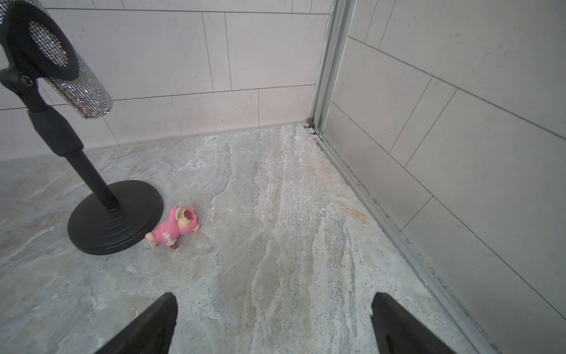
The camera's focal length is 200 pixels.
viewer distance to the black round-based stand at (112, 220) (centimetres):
25.4
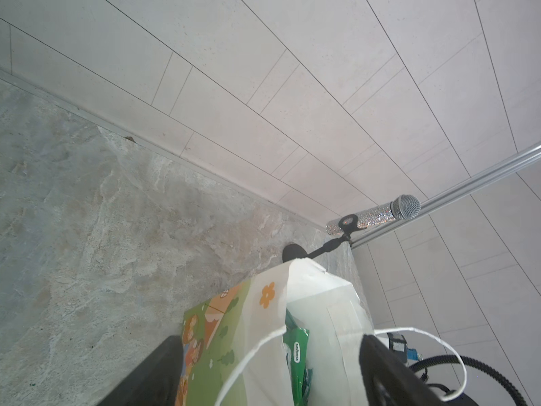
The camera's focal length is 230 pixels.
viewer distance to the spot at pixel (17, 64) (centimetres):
41.3
